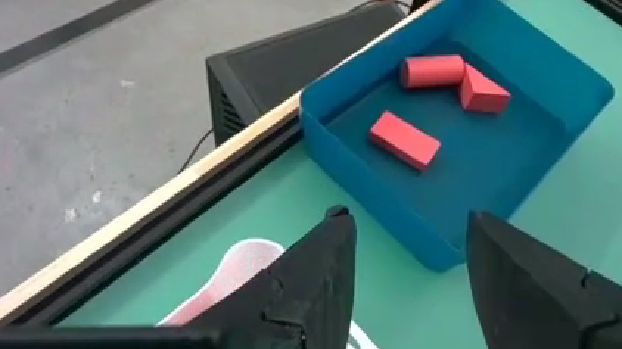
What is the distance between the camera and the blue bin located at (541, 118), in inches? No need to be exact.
About 18in.
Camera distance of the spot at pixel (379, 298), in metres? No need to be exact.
About 0.36m.
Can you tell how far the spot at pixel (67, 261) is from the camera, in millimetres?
About 356mm.
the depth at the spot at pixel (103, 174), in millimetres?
About 1310mm.
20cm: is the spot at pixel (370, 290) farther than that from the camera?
Yes.
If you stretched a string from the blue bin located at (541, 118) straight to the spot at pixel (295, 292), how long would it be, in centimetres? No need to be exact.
About 47cm.
